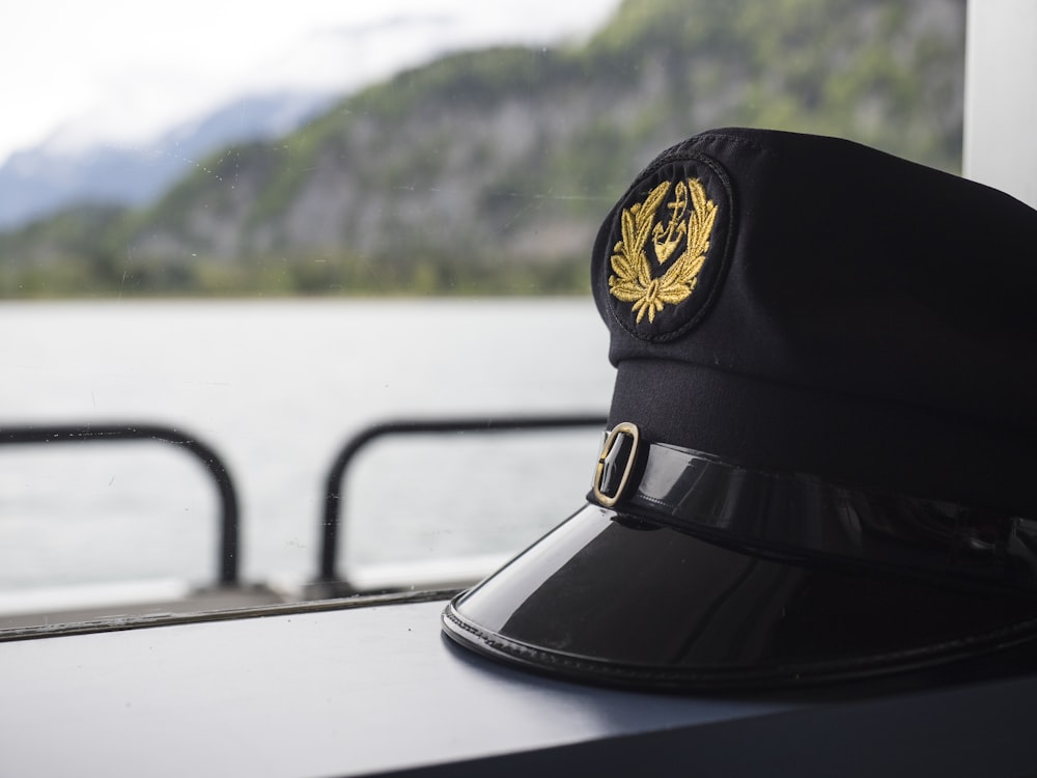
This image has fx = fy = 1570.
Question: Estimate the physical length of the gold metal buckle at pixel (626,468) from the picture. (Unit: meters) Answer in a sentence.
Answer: The real-world length of the gold metal buckle at pixel (626,468) comes to approximately 0.028 m.

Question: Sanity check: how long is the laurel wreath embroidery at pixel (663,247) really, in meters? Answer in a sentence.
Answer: The estimated length of the laurel wreath embroidery at pixel (663,247) is 0.049 m.

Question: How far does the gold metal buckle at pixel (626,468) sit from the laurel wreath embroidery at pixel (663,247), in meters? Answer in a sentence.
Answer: As the crow flies, the laurel wreath embroidery at pixel (663,247) to the gold metal buckle at pixel (626,468) is 0.071 m.

